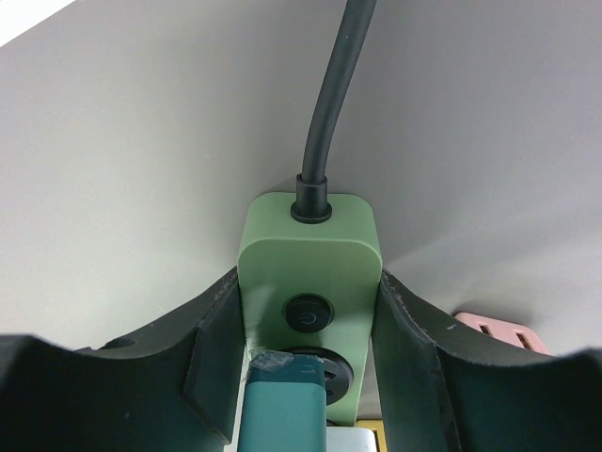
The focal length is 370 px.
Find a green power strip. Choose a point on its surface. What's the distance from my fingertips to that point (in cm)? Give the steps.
Where the fingertips would meet: at (308, 274), depth ≈ 14.9 cm
Green power strip: at (289, 258), depth ≈ 11.0 cm
Ahead = object depth − fingertip depth = 11.0 − 14.9 = -3.9 cm
Right of the fingertips ≈ -0.6 cm
Down from the fingertips ≈ -1.0 cm
Total distance = √(ahead² + right² + down²) = √((-3.9)² + (-0.6)² + (-1.0)²) = 4.1 cm
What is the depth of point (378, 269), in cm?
11.2
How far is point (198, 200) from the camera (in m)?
0.134
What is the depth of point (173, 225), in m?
0.140
